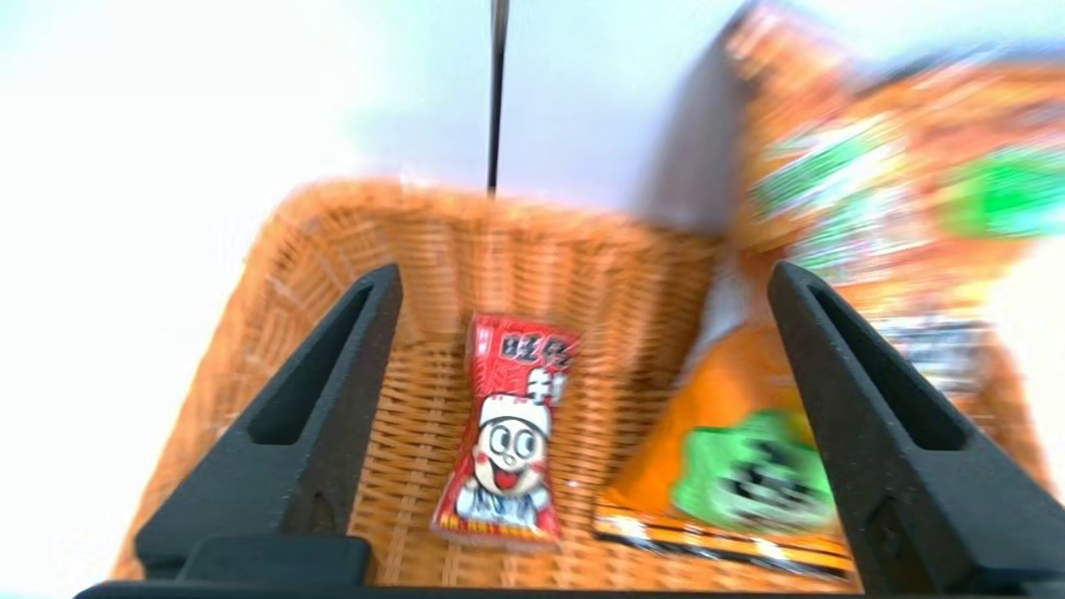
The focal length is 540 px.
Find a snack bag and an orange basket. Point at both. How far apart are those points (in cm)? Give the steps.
Snack bag: pixel (497, 502), depth ~ 19.4 cm
Orange basket: pixel (601, 273), depth ~ 22.8 cm
Gap across the image ~ 9.4 cm
Depth gap = 22.8 - 19.4 = 3.4 cm
Straight-line distance = sqrt(gap across the image**2 + depth gap**2) = sqrt(9.4**2 + 3.4**2) = 10.0 cm
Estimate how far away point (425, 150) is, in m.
0.207
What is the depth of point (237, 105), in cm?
20.0
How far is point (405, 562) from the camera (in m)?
0.224
